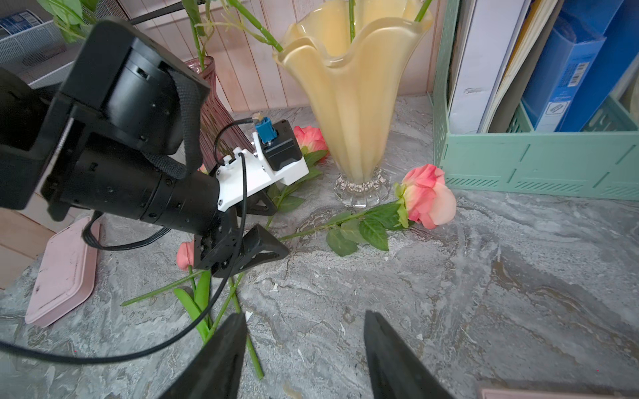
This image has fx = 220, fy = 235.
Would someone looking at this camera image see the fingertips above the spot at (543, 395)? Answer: Yes.
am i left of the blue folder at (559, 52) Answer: Yes.
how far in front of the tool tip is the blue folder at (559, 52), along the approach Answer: 19.0 centimeters.
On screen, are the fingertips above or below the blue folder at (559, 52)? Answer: Below.
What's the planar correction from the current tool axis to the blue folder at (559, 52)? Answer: 24.2 centimeters to the right; 10.8 centimeters up.
